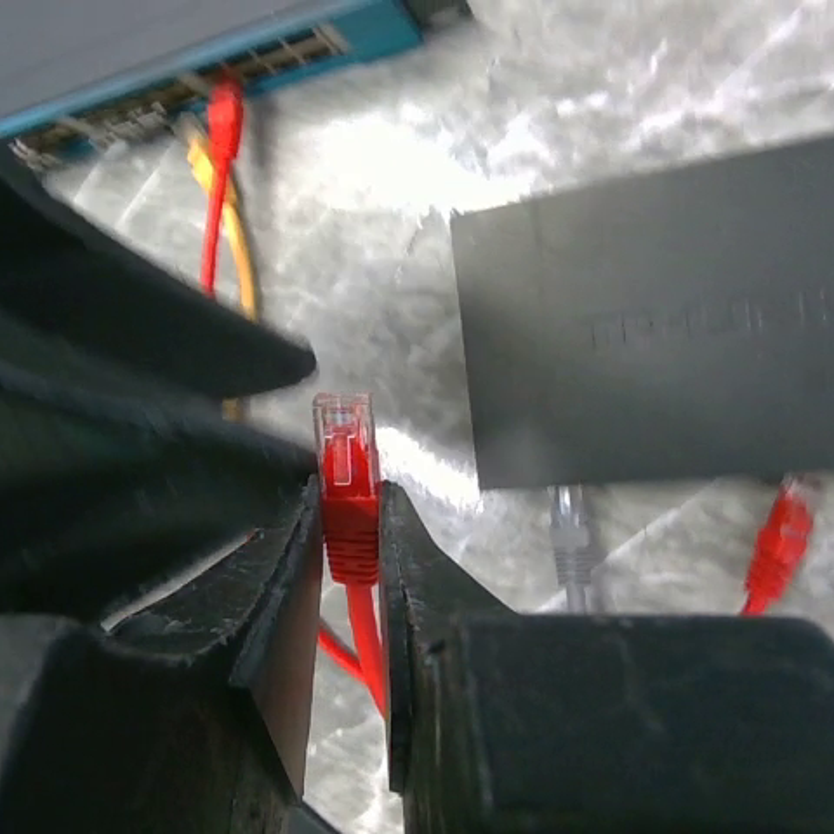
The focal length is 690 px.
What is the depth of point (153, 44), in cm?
26.6
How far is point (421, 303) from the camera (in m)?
0.273
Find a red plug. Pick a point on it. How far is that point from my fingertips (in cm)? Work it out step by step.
Where the fingertips would meet: pixel (350, 498), depth: about 14.9 cm
Red plug: pixel (784, 537), depth: about 21.8 cm
Forward = object depth - fingertip depth = 21.8 - 14.9 = 6.9 cm
Right of the fingertips: about 13.7 cm
Down from the fingertips: about 2.1 cm
Total distance = sqrt(forward^2 + right^2 + down^2) = sqrt(6.9^2 + 13.7^2 + 2.1^2) = 15.5 cm
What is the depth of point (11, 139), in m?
0.306
